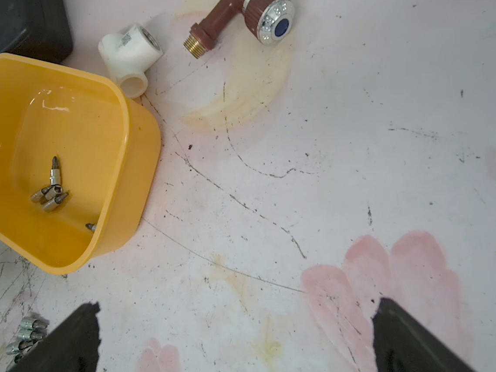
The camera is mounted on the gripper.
Which way in the image would the white plastic tee pipe fitting located at 130,51 need to slide to cover the brown tap located at 267,9, left or right?
Answer: right
Hand placement for shoving the white plastic tee pipe fitting located at 130,51 toward the gripper: left or right side of it, from the camera's view?
Answer: left
If the robot grabbed at the view's centre and missed the black tool case located at 3,12, which way should the next attempt move, right or left?
Answer: left
